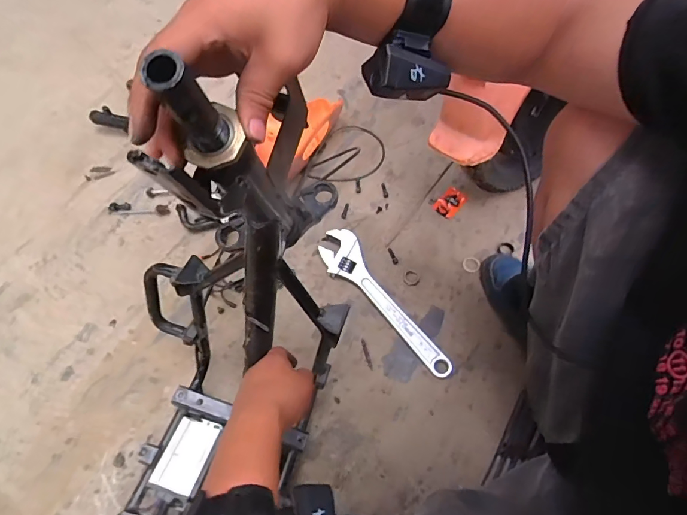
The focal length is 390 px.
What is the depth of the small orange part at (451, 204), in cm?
85.6
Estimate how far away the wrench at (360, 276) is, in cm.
75.6
